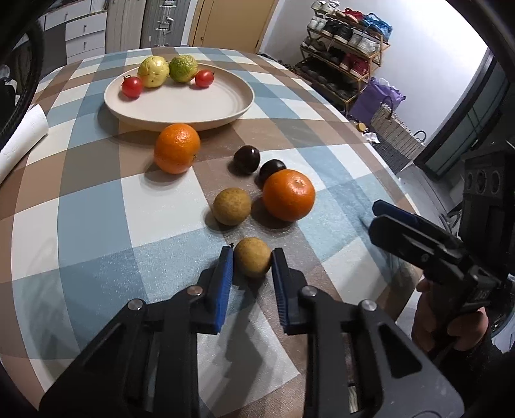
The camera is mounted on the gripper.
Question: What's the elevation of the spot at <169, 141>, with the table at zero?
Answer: 36 mm.

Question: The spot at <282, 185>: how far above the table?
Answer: 33 mm.

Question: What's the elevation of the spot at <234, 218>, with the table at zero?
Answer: 18 mm.

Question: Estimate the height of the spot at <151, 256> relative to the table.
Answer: 0 mm.

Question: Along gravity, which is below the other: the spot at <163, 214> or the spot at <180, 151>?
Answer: The spot at <163, 214>.

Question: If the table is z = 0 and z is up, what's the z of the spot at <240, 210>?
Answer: 22 mm.

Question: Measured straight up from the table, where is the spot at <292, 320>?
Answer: 58 mm.

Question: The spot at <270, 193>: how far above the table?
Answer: 24 mm.

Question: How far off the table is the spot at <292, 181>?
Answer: 35 mm.

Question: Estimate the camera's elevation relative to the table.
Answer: 132 mm.

